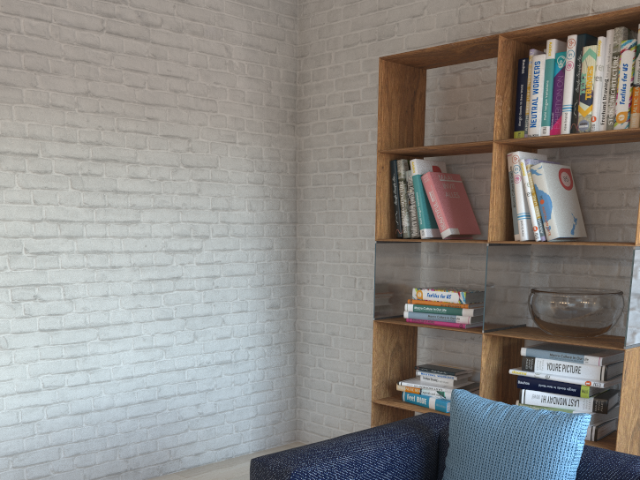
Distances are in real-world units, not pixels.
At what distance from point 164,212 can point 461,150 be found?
1590mm

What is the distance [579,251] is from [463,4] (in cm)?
136

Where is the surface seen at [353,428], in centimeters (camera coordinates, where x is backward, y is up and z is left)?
(-460, -114, -21)

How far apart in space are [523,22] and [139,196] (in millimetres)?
2049

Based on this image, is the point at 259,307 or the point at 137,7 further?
the point at 259,307

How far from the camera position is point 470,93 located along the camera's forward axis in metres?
4.04

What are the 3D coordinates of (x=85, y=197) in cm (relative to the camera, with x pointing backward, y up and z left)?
(-392, 20, 116)

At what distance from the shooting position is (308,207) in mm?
4867

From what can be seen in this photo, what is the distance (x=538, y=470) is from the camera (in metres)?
2.44

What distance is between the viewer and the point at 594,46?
3.22 m

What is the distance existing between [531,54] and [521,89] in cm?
14

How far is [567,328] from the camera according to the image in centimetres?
325

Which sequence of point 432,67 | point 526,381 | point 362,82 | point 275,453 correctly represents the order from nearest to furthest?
point 275,453 → point 526,381 → point 432,67 → point 362,82

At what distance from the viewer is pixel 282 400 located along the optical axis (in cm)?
486

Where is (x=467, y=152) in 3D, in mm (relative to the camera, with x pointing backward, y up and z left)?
(-3849, 406, -705)

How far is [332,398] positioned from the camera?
4.73 meters

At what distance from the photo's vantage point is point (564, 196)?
3.44 metres

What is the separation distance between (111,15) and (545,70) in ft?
6.84

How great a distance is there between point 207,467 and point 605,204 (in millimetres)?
2572

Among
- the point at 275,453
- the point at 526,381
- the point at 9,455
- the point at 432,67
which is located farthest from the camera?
the point at 432,67

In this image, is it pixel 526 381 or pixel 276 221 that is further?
pixel 276 221

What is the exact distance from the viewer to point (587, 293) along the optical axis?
3.21 meters

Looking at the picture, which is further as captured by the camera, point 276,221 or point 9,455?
point 276,221
